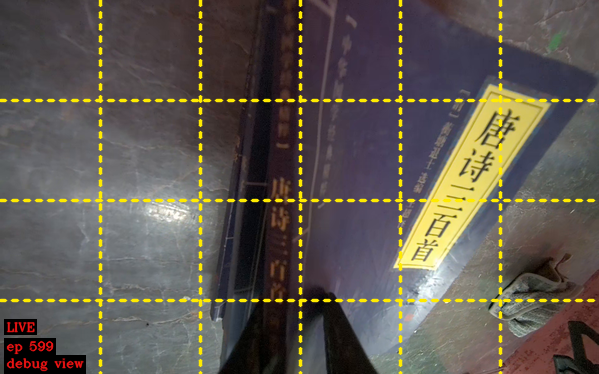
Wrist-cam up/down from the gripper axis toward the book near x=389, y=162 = up
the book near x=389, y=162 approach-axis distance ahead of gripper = 1.9 cm
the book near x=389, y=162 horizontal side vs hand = right
